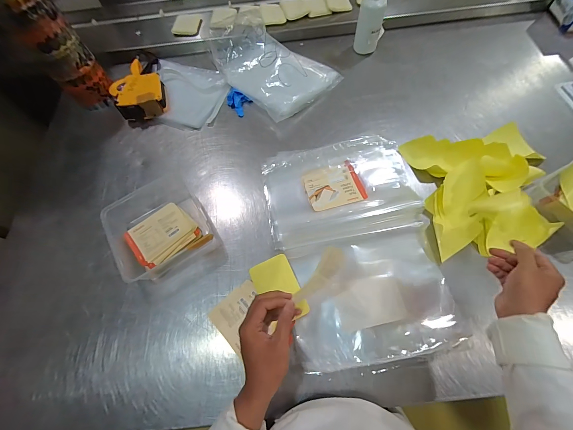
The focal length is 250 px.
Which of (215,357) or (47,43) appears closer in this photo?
(215,357)

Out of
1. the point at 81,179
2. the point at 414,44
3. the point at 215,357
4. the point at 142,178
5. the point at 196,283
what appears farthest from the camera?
the point at 414,44

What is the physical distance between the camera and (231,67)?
74.6cm

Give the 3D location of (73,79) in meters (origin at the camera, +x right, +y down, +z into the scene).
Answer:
(-0.559, -0.357, 0.667)

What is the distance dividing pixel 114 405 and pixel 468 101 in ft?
3.638

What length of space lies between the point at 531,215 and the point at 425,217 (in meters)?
0.195

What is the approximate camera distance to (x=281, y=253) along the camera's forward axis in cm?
54.8

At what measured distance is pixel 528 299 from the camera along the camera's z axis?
13.60 inches

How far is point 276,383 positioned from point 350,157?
19.80 inches

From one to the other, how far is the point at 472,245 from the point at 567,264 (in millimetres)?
178

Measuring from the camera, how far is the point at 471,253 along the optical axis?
0.540m

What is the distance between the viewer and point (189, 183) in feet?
2.110

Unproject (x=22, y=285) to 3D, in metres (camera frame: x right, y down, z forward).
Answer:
(-0.686, 0.181, 0.658)

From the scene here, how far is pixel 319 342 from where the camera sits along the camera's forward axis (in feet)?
1.573

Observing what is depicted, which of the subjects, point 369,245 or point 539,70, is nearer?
point 369,245

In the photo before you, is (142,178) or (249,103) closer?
(142,178)

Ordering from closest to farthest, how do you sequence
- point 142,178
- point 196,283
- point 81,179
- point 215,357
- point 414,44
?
point 215,357, point 196,283, point 142,178, point 81,179, point 414,44

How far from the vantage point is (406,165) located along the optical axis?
0.632 metres

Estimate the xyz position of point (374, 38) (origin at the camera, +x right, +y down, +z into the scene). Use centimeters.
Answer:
(26.4, -53.2, 76.3)

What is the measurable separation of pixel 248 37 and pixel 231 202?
49.4cm

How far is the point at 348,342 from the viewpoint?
47.7 centimetres

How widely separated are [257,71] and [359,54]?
0.341 m

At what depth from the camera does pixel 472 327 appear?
0.481 metres
